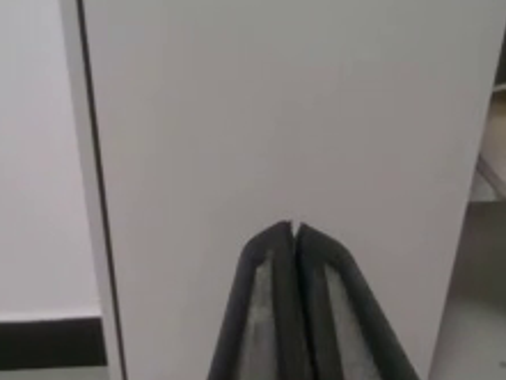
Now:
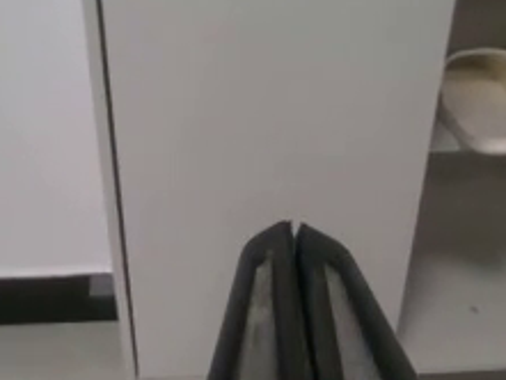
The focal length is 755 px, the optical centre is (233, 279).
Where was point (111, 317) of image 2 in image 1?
[101, 360]
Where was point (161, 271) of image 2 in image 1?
[157, 342]
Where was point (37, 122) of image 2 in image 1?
[22, 158]
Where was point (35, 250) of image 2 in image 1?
[22, 294]
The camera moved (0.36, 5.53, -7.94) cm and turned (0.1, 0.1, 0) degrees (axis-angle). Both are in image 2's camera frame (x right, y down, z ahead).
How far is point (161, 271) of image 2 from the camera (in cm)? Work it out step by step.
In image 1: (157, 342)
Lens distortion: small
Corrected for the turn = (157, 342) rotated by (-0.1, -0.1, 0) degrees = (156, 343)
Shift in y = 343 - 271 = 72 px
Pixels from centre = 343 - 279 = 64 px
Depth = (focal length · move down - pixels from centre · move ahead) / shift = (755 · 5.53 - 64 · (-7.94)) / 72 = (4175.15 - (-508.16)) / 72 = 4683.31 / 72 = 65.0 cm
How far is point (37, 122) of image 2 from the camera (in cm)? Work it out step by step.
In image 1: (22, 158)
Lens distortion: small
Corrected for the turn = (22, 158) rotated by (-0.1, -0.1, 0) degrees = (21, 159)
Shift in y = 159 - 122 = 37 px
Pixels from centre = 159 - 279 = -120 px
Depth = (focal length · move down - pixels from centre · move ahead) / shift = (755 · 5.53 - (-120) · (-7.94)) / 37 = (4175.15 - 952.8) / 37 = 3222.35 / 37 = 87.1 cm
